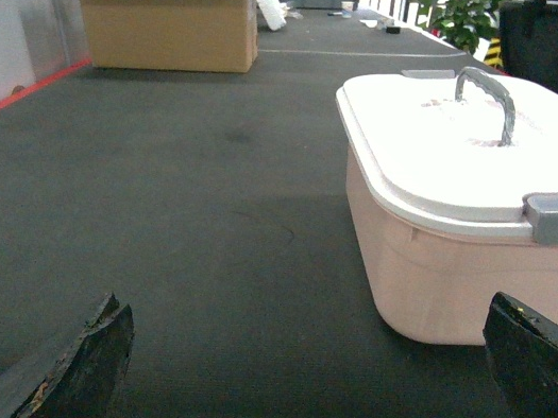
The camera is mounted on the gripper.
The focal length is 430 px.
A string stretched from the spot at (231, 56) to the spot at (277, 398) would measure 1029 mm.
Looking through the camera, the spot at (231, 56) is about 1187 mm away.
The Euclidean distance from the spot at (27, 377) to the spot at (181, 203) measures 514 mm.
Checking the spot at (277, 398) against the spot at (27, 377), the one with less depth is the spot at (27, 377).
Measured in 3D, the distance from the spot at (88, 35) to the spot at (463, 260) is 1205 mm.
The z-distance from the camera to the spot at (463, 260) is 297 mm.
